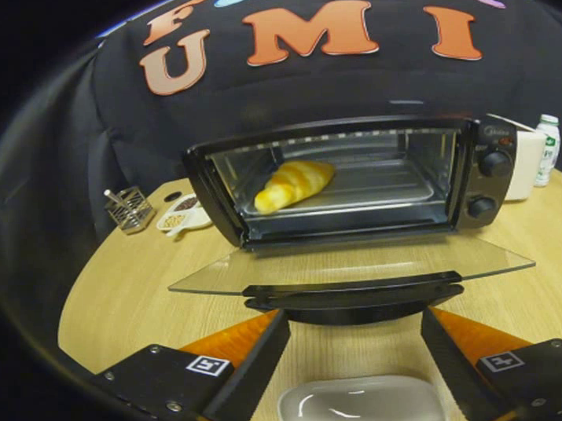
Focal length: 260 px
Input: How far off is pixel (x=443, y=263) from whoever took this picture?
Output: Estimated at 0.247 metres.
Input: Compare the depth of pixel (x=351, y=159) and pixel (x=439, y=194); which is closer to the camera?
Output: Pixel (x=439, y=194) is closest.
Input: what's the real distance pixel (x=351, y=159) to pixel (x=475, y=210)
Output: Best guess: 0.249 metres.
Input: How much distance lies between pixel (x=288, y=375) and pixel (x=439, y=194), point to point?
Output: 0.284 metres or so.
